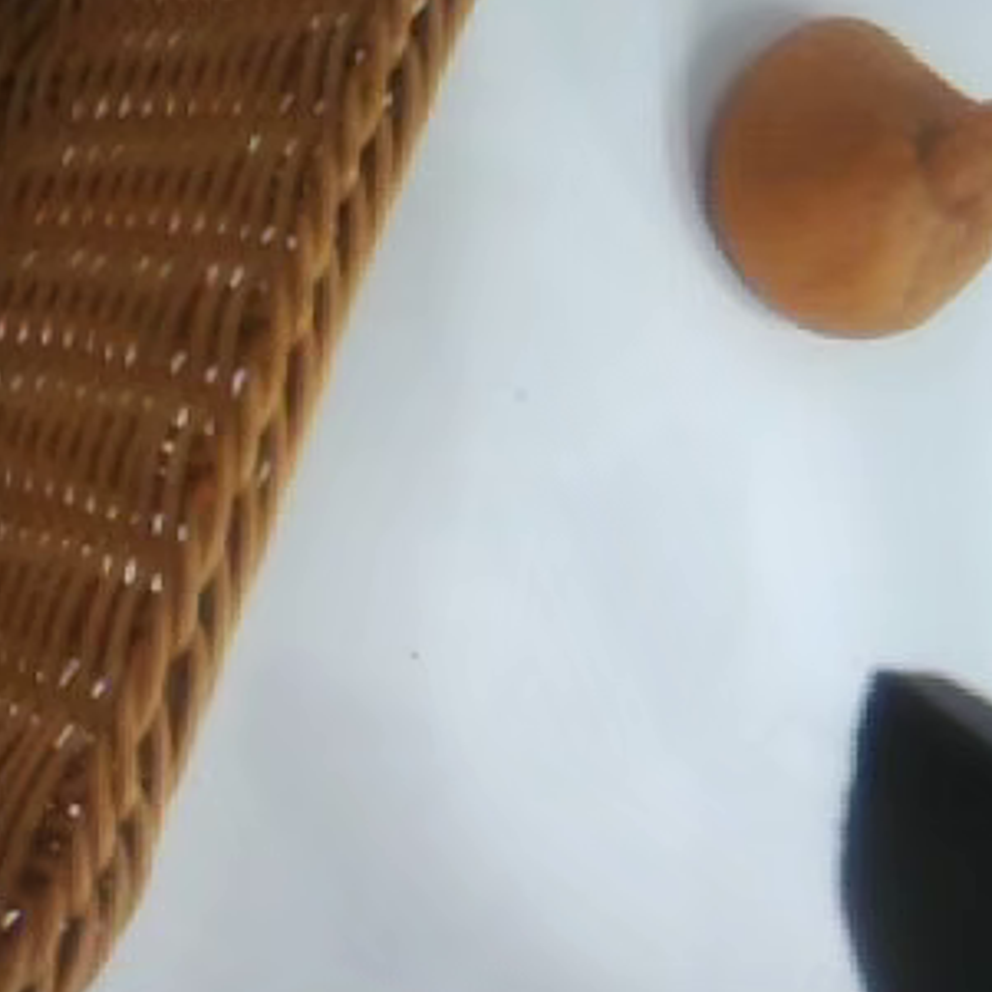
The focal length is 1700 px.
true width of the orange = 3 in
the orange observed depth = 17 in
